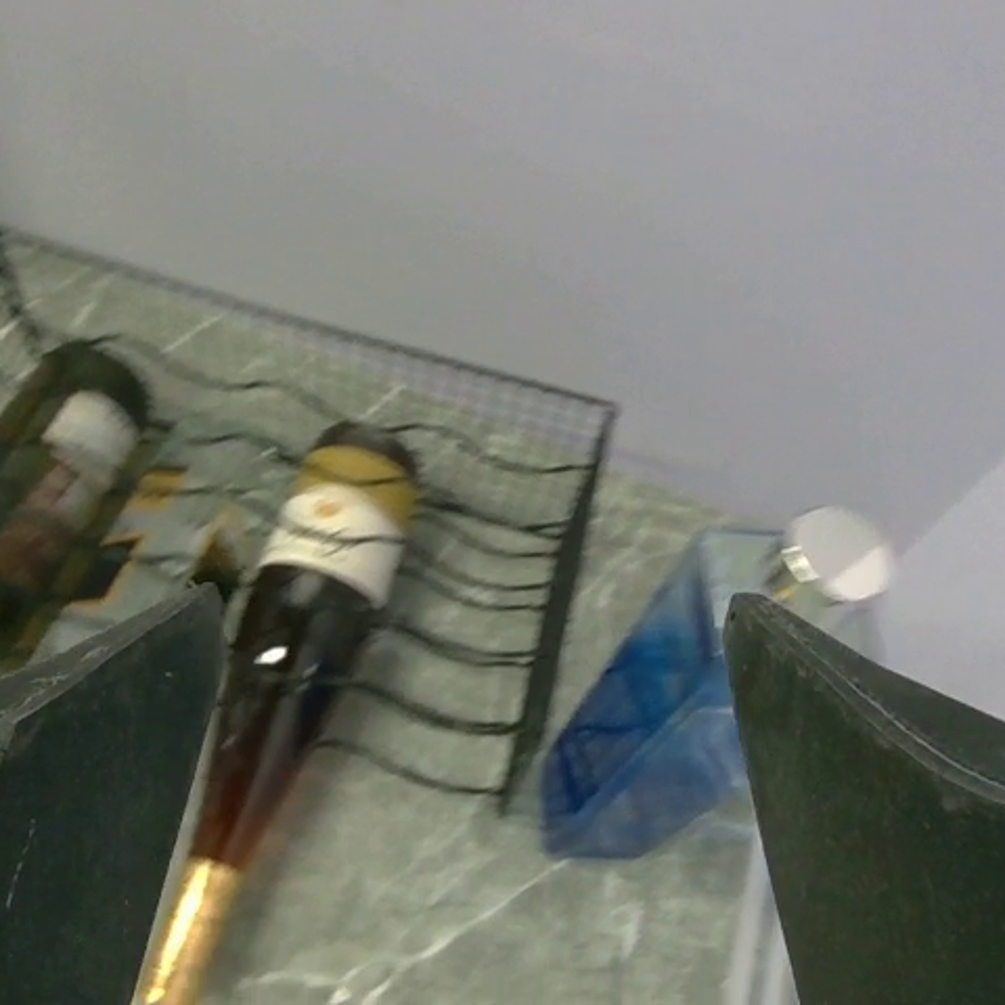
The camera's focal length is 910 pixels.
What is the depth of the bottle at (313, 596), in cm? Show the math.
Physical size ~ 27.6 cm
Edge pixels: (174, 898), (390, 433)
Size in pixels = sqrt((390 - 174)**2 + (898 - 433)**2) = 513 px
Distance from the camera = focal length * physical size / size in pixels = 910 * 27.6 / 513 = 49.0 cm
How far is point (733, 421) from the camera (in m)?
0.61
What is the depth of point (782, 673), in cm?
11.8
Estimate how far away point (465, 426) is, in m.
0.67
